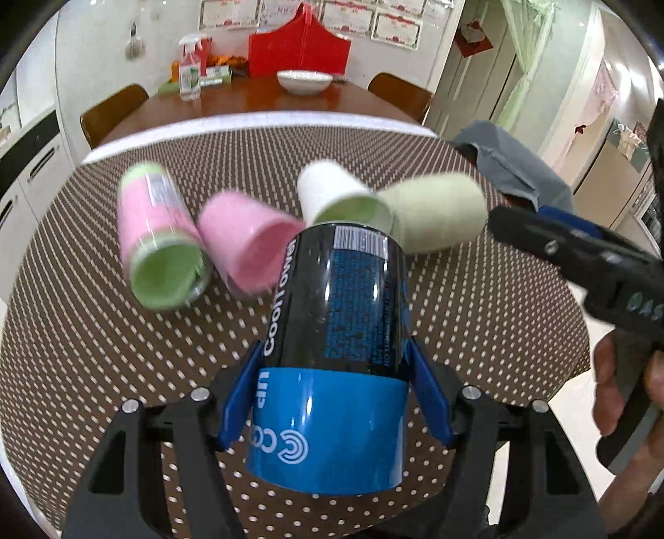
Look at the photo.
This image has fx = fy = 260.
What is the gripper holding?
A black and blue cylinder
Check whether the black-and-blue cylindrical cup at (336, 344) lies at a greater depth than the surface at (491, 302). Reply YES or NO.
NO.
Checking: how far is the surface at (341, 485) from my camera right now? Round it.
7 cm.
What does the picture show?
A gripper holds a black and blue cylinder over a table with a brown dotted cloth, where pink and pale green cups or cans lie.
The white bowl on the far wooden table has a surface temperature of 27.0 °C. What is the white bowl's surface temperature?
27.0 °C
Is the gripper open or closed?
It is partly open, with its jaws closed around an object.
